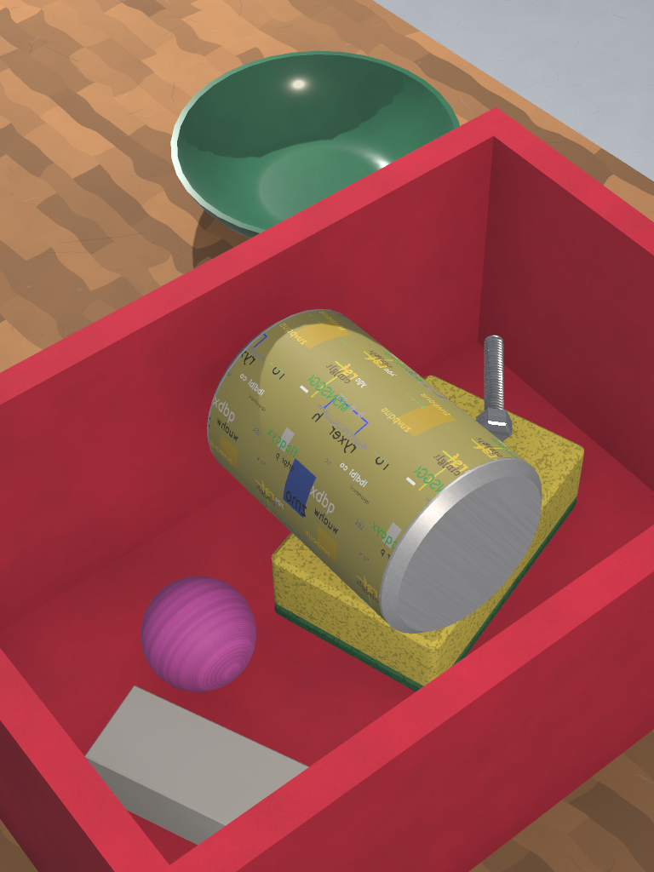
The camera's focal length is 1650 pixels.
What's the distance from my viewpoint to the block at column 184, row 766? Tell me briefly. Roughly 57.0 cm from the viewpoint.
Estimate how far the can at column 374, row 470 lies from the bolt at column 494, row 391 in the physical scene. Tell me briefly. About 11.5 cm.
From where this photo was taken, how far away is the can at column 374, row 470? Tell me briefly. The camera is 55.7 cm from the can at column 374, row 470.
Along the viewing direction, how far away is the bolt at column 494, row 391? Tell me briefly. It's 65.5 cm away.
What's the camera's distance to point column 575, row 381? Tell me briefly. 68.8 cm.
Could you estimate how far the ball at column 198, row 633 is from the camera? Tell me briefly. Depth: 59.2 cm.
